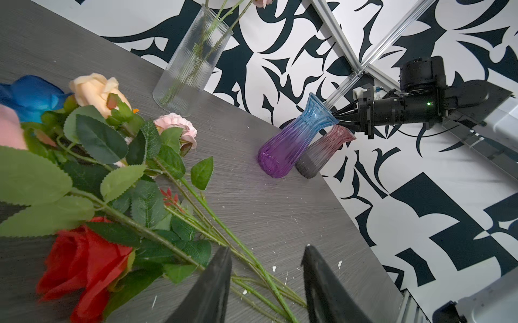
Q1. How far ahead along the tool axis is the red rose located at 85,263 from the TCP? Report lengths in cm. Reply in plain English.
A1. Roughly 2.4 centimetres ahead of the tips.

Q2. How far ahead along the tool axis is the green stem located at 265,276 from the TCP? Report lengths in cm. Reply in plain English.
A2. Roughly 9.5 centimetres ahead of the tips.

Q3. How far ahead along the tool axis is the purple vase located at 279,153 from the TCP? Report lengths in cm. Reply in plain English.
A3. Roughly 37.8 centimetres ahead of the tips.

